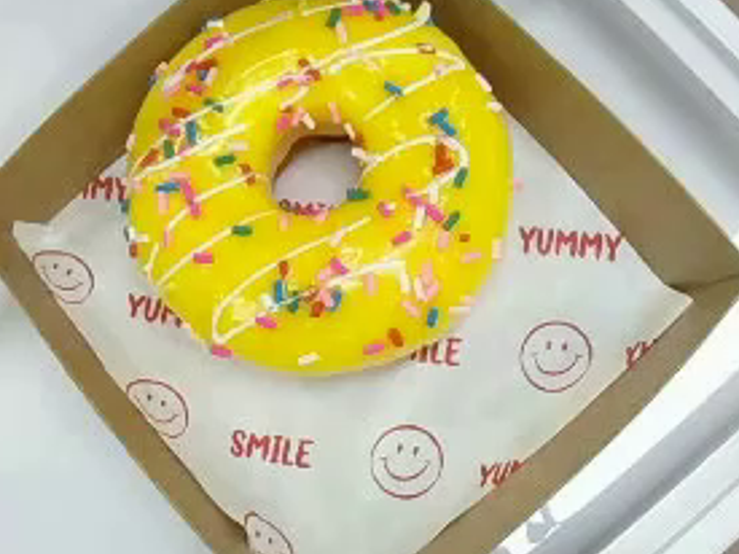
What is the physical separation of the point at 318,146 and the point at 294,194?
1.4 centimetres

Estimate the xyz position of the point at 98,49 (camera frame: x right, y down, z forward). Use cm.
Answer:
(-7.6, -6.5, 26.3)

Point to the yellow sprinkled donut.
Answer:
[321, 181]

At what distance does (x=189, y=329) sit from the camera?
224mm

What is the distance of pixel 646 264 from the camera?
0.231 meters

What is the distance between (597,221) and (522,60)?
0.043 metres

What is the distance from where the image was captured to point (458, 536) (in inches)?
8.70

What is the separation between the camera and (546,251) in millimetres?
235

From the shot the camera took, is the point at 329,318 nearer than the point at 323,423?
Yes

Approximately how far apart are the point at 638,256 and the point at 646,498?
0.191 feet

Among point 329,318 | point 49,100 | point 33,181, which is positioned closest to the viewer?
point 329,318

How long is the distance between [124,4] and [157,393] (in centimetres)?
11.2

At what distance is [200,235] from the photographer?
0.215m

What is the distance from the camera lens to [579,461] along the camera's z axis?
216 mm

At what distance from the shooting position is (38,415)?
0.805 ft

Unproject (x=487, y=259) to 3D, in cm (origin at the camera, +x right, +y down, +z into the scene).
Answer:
(2.7, -0.4, 21.8)

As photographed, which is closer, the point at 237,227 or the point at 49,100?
the point at 237,227

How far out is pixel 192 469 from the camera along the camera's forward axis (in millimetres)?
232
